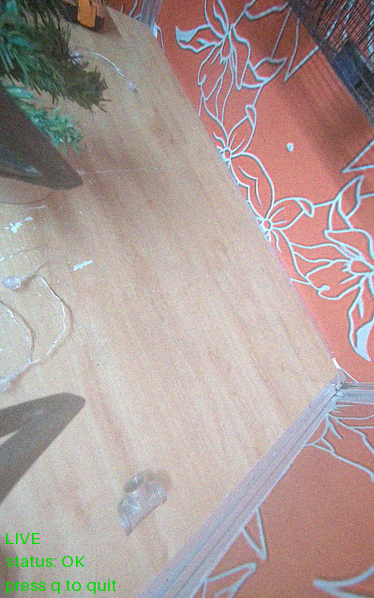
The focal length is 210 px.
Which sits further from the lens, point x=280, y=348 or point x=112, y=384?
Point x=280, y=348 is the farther one.
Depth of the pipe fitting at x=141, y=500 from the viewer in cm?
Close to 22.8 centimetres.
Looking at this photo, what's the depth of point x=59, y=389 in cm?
Approximately 24.6 centimetres.
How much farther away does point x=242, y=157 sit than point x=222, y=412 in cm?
Close to 23.7 centimetres.
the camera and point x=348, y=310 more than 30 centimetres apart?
yes
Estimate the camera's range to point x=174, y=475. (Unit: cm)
Maybe 27.1 centimetres.
